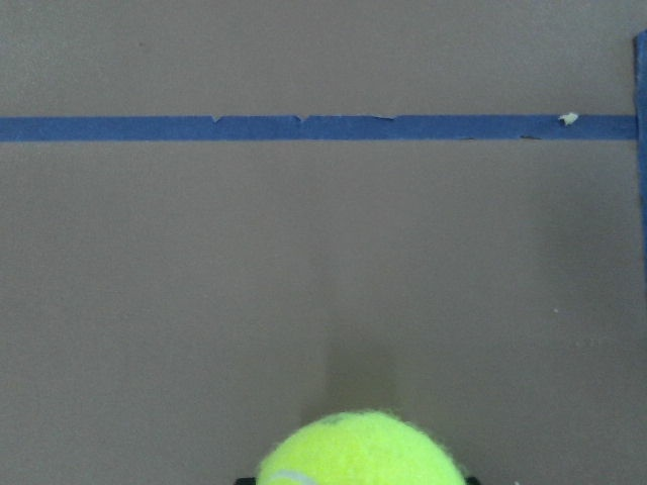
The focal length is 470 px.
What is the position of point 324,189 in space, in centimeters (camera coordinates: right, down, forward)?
(0.0, -2.1, 18.1)

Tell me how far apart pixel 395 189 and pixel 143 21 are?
0.121 m

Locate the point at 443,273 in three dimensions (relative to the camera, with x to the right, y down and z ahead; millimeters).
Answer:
(46, 11, 179)

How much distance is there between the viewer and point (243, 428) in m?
0.174

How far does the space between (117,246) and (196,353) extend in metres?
0.051

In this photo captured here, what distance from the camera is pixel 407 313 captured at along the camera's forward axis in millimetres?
177

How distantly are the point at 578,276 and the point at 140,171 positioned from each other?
17.3cm

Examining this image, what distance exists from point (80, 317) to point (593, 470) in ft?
0.656

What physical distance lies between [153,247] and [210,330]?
39 millimetres

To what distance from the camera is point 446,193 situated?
18.1 cm

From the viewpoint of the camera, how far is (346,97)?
0.184m

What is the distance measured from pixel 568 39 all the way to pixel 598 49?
0.49 inches

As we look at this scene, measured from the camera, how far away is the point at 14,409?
0.574 ft

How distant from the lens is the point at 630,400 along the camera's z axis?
17.4 cm

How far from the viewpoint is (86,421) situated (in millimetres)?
175

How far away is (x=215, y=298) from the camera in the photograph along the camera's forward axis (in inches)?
7.01

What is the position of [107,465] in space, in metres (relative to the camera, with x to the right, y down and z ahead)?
(-0.080, 0.082, 0.173)

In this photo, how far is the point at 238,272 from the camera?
17.9 cm
